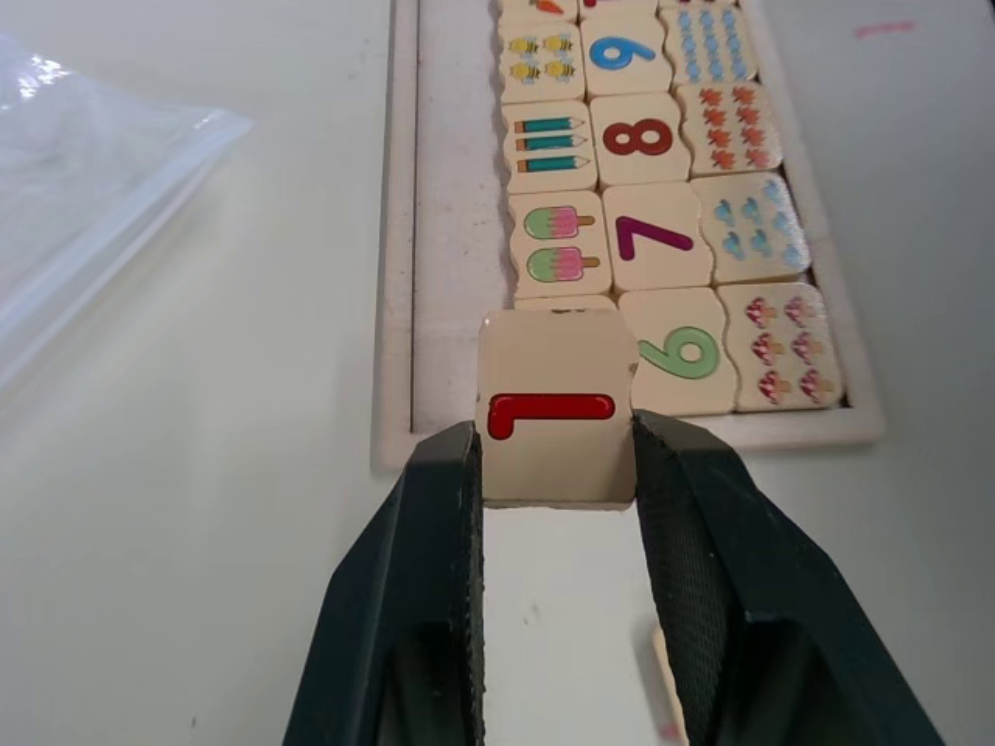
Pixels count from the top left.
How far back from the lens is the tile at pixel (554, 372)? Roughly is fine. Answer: 10 cm
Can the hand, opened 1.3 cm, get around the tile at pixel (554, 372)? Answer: No
